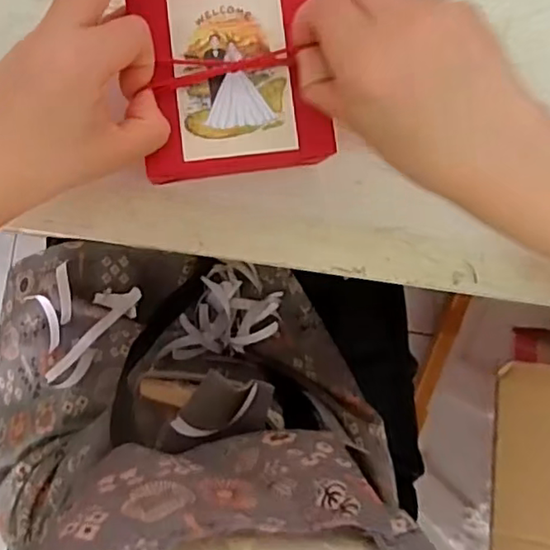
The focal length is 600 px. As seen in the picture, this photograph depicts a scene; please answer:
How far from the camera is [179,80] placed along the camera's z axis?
0.299m

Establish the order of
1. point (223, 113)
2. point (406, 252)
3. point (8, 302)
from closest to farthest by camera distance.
point (223, 113) → point (406, 252) → point (8, 302)

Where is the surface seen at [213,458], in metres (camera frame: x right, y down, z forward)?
(-0.044, 0.119, 0.412)

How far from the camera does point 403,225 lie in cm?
38.0

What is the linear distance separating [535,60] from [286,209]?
0.179 meters

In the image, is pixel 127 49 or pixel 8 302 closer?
pixel 127 49

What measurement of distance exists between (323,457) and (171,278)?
0.805 ft

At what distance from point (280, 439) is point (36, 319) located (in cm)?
27.1

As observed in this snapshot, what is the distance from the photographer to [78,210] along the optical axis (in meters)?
0.341

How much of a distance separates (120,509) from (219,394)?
0.469ft

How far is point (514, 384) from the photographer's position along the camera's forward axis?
54.6cm

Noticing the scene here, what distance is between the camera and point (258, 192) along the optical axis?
0.357 meters

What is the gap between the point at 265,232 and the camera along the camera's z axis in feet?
1.183

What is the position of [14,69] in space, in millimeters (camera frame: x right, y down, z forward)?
(-118, -93, 244)

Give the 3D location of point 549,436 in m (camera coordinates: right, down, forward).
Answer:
(0.205, 0.119, 0.526)

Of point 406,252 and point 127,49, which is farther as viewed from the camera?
point 406,252

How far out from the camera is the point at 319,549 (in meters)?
0.296

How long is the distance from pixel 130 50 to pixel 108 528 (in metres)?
0.223

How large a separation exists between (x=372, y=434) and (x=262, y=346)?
0.115 meters

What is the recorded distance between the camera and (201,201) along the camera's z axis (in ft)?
1.149

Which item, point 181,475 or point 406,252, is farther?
point 406,252

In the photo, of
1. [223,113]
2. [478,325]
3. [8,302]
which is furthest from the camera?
[478,325]

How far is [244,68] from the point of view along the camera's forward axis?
301 millimetres
